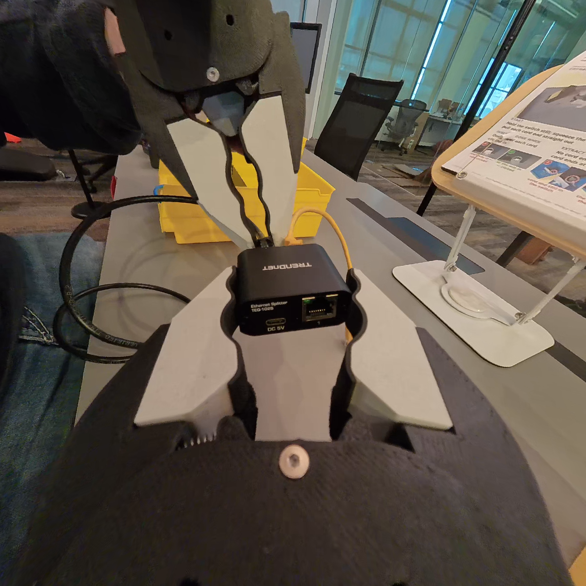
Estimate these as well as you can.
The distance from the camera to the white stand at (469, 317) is 39.2 centimetres.
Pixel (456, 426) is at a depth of 6.0 centimetres.
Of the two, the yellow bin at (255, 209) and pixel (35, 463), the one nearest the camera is pixel (35, 463).
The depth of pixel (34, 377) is 24.2 centimetres.
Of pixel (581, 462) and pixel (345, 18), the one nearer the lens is pixel (581, 462).
